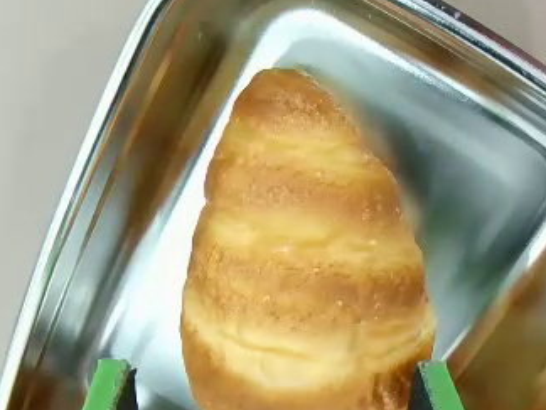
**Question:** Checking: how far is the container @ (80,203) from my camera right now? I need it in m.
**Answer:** 0.13m from the camera.

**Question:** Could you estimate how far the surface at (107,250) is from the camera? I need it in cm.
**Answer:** Around 17cm.

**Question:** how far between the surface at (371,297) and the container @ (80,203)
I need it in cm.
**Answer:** I'd say 7cm.

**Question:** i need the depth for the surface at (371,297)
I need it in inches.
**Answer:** I'd say 6in.

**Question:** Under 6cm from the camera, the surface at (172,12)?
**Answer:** No

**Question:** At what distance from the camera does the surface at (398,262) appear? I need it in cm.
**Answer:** Somewhere near 15cm.

